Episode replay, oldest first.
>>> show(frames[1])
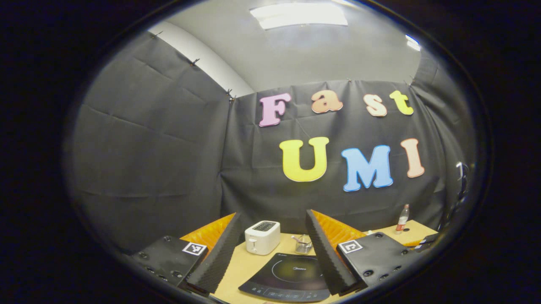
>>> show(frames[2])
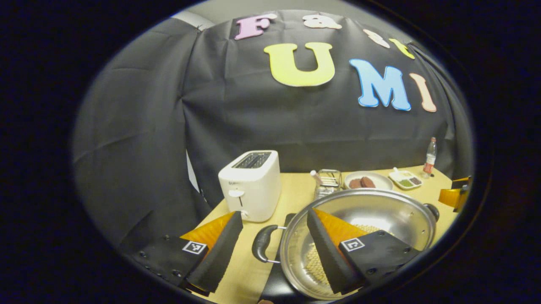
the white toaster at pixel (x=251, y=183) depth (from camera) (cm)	30.9
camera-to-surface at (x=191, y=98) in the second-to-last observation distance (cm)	85.6
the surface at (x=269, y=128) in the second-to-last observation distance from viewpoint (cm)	112.5
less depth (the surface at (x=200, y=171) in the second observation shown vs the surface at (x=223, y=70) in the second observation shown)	surface at (x=223, y=70) in the second observation shown
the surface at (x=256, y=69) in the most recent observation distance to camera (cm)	54.9
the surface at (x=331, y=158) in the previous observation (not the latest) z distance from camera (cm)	87.7
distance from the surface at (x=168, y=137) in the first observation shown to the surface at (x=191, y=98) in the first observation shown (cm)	42.3
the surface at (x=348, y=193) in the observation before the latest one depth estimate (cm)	76.7
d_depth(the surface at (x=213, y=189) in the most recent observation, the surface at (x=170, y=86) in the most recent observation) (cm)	28.5
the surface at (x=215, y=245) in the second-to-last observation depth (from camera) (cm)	7.5
